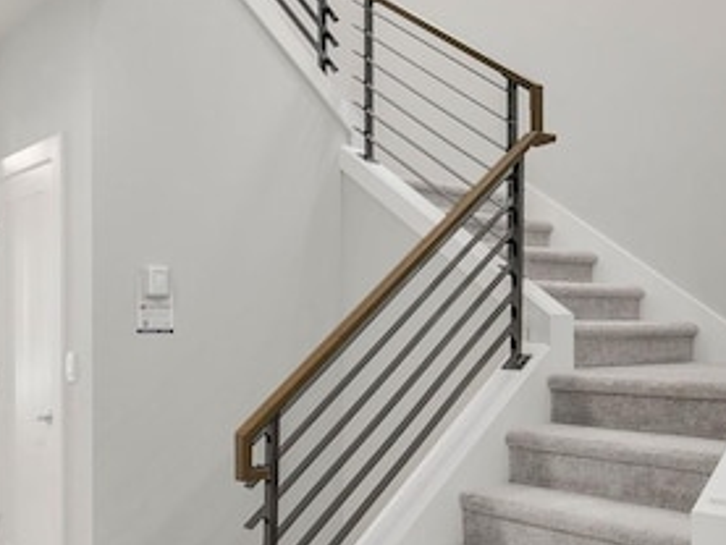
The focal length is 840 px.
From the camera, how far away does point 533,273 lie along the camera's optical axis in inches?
163

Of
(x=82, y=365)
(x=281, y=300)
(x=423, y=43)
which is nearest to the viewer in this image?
(x=82, y=365)

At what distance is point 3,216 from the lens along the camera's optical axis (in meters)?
4.00

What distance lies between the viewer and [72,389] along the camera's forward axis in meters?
3.34

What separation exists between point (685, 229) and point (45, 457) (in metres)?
3.10

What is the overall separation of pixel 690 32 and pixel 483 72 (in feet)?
3.63

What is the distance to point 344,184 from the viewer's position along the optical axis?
4.18 meters

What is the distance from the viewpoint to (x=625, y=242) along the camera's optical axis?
14.7 feet

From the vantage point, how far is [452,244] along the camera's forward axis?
384 cm

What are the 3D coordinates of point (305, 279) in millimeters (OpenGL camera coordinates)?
(-282, -38, -3972)

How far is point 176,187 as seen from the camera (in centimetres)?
354

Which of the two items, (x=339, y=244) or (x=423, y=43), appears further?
(x=423, y=43)

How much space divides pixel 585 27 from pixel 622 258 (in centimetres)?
119

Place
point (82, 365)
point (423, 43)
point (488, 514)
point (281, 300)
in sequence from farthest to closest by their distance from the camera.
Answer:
point (423, 43) → point (281, 300) → point (82, 365) → point (488, 514)

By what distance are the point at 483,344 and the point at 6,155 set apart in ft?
7.94

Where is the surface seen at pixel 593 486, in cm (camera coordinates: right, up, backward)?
(72, -69, -279)

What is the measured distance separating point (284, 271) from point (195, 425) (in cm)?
83

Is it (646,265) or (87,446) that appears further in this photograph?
(646,265)

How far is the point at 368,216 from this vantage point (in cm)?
406

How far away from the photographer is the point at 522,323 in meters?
3.29

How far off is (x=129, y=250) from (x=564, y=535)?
6.41 feet

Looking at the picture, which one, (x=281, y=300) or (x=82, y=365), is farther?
(x=281, y=300)

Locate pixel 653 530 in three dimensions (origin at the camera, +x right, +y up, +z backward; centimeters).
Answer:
(77, -70, -236)
